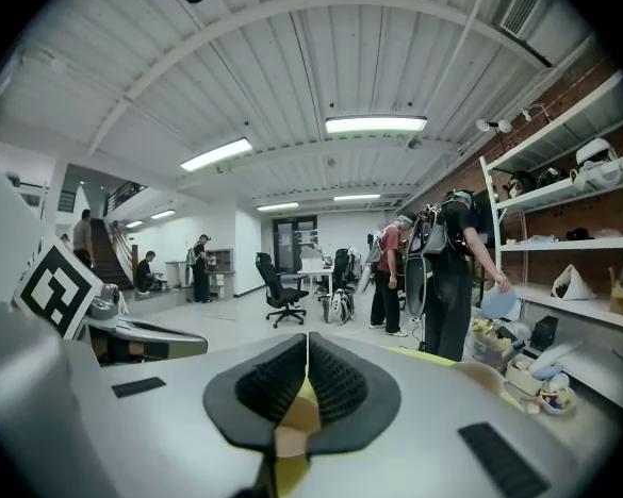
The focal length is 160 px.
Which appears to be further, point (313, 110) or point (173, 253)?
point (173, 253)

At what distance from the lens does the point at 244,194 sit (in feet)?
14.824

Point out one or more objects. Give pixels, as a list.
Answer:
- bowl (498, 303)

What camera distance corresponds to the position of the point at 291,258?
531.5 centimetres

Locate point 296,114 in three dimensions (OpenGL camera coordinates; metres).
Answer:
(-0.204, 1.907, -1.907)

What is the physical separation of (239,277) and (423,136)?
5.200m

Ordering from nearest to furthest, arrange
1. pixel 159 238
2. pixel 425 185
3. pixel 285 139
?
pixel 285 139
pixel 425 185
pixel 159 238

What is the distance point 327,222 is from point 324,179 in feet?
5.314

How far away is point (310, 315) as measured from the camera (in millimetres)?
2745

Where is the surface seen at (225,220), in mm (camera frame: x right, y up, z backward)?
(-2413, 803, -4178)

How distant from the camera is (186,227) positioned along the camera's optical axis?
14.093ft

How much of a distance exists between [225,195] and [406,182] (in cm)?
526.2

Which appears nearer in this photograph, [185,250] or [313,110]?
[313,110]

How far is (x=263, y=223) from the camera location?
542.0cm

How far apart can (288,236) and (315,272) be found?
9.689ft

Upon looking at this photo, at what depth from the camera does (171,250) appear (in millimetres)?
4296

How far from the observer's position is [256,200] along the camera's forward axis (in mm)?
4914

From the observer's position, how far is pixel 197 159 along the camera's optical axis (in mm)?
1921
